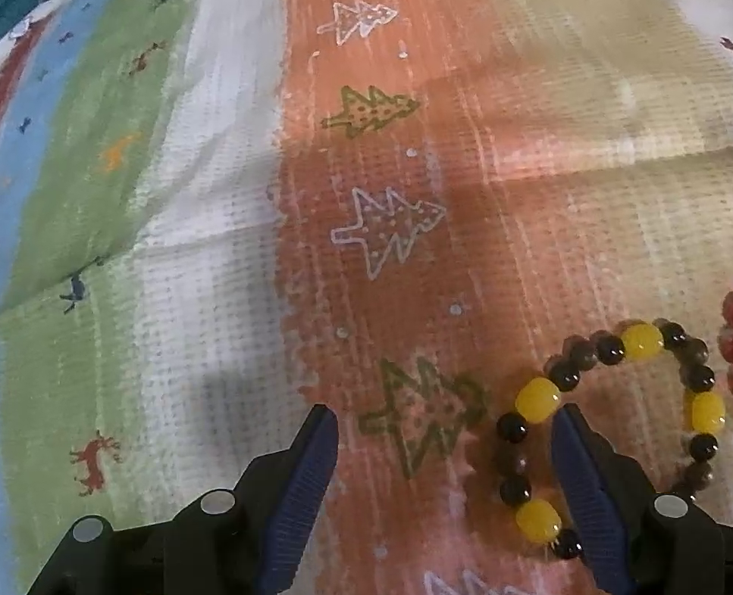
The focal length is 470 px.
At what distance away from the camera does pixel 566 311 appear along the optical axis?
0.142 m

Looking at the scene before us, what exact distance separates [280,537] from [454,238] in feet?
0.378

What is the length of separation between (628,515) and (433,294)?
3.91 inches

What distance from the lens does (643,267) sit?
0.140 meters

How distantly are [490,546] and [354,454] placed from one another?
2.00 inches

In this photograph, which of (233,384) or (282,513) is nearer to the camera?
(282,513)

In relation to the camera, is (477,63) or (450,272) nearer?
(450,272)

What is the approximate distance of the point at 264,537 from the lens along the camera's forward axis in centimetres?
7.3

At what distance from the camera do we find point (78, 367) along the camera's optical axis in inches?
7.01

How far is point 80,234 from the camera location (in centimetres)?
20.6

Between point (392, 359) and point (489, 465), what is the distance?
0.046 m

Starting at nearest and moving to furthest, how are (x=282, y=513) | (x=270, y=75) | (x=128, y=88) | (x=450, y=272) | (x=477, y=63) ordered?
(x=282, y=513) < (x=450, y=272) < (x=477, y=63) < (x=270, y=75) < (x=128, y=88)

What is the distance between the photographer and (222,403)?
15.6 cm

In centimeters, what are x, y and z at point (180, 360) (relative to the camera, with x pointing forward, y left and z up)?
(16.5, 7.1, -2.3)

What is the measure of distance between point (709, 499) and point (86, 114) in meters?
0.376

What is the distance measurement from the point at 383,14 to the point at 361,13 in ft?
0.043

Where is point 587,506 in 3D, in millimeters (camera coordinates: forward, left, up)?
(79, -43, -42)

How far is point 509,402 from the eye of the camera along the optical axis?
13.7cm

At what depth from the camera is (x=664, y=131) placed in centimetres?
15.4

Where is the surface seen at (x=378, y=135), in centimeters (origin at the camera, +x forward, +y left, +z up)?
(18.4, -0.4, 6.7)

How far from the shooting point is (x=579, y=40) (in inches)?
7.11

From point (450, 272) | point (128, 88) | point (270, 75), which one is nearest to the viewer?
point (450, 272)

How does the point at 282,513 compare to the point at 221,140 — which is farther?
the point at 221,140
